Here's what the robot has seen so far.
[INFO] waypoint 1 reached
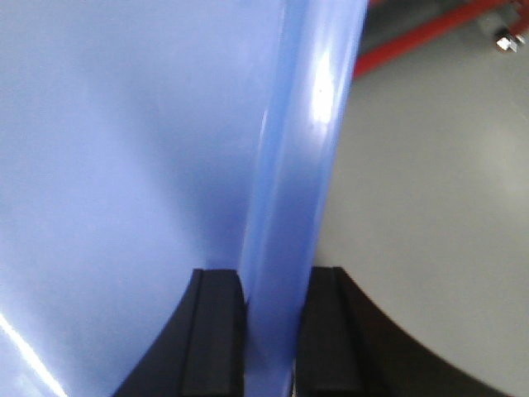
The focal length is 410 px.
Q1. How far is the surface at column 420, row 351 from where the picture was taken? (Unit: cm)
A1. Somewhere near 7.4 cm.

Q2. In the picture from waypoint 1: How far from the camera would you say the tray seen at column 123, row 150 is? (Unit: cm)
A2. Looks like 15.9 cm.

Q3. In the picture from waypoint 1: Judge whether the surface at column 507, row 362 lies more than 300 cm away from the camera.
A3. no

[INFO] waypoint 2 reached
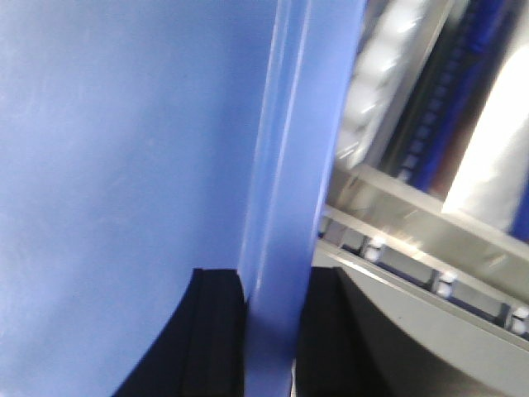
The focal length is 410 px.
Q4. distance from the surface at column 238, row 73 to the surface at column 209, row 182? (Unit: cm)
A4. ~5.0 cm

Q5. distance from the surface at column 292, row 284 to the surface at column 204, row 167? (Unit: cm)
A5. 9.2 cm

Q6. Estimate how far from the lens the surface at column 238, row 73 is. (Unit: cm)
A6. I'd estimate 18.2 cm.

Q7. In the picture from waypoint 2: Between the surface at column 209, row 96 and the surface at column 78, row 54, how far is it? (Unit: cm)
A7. My estimate is 5.7 cm.

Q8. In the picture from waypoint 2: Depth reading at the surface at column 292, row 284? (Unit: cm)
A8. The camera is 9.8 cm from the surface at column 292, row 284.

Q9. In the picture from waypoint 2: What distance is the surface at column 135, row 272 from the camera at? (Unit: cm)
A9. Depth: 17.8 cm.

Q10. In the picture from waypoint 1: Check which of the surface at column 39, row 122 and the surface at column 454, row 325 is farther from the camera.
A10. It would be the surface at column 454, row 325.

